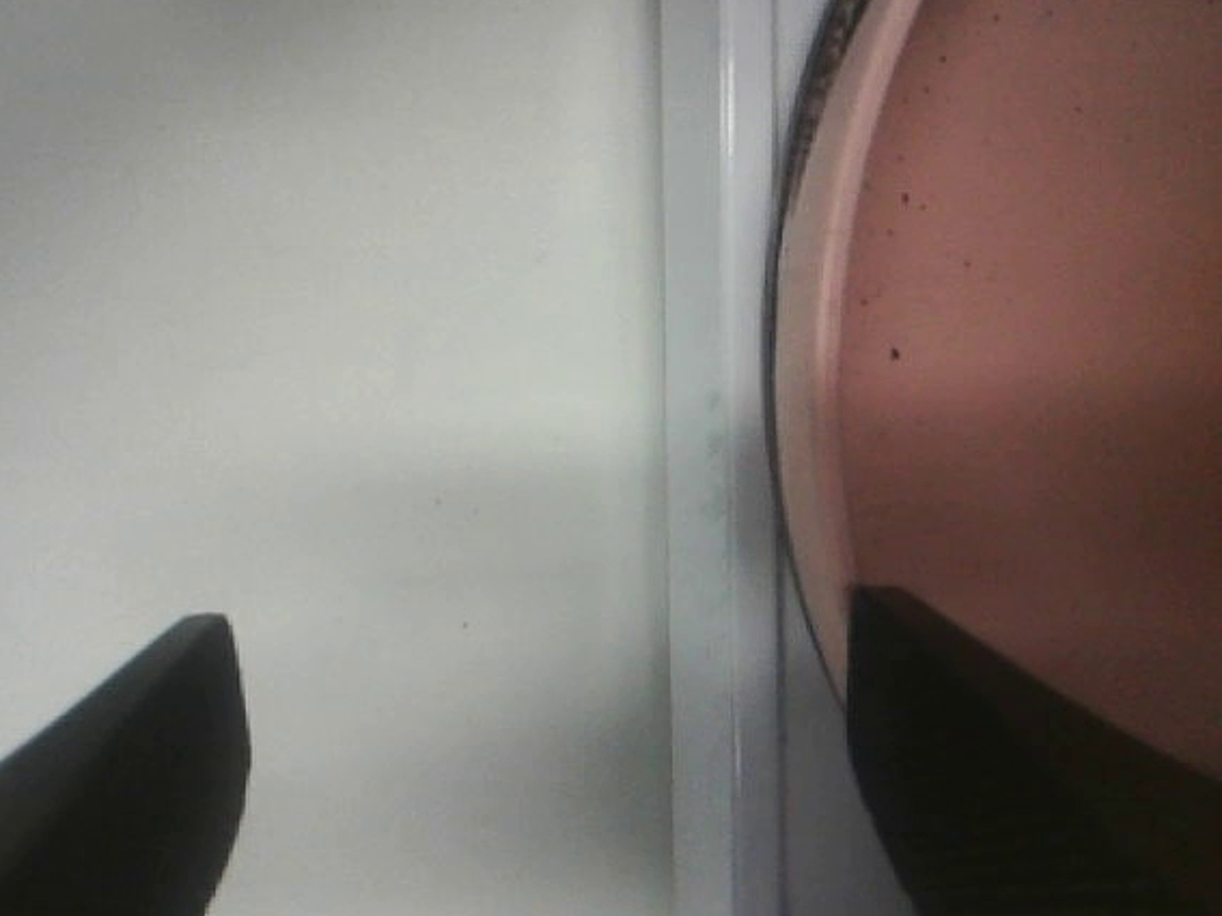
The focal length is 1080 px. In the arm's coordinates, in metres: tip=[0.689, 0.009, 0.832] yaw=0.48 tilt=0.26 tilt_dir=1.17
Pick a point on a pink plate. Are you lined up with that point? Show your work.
Pink plate: pixel (1007, 309)
Spot straight below the gripper: (430, 472)
Gap right in the image: about 0.081 m
Gap up in the image: about 0.037 m
Image right, in the arm's axes = (cos(yaw), sin(yaw)) = (cos(0.48), sin(0.48)) = (0.887, 0.462)
Image up, in the arm's axes = (-sin(yaw), cos(yaw)) = (-0.462, 0.887)
Move = gap right * image right + gap up * image up = 0.081 * (0.887, 0.462) + 0.037 * (-0.462, 0.887) = (0.055, 0.070) m
New position = tip + move = (0.689, 0.009) + (0.055, 0.070) = (0.744, 0.079) m
Length of the move = sqrt(0.055^2 + 0.070^2) = 0.089 m
Lined up (within 0.02 m)? 0.089 >= 0.02, so no
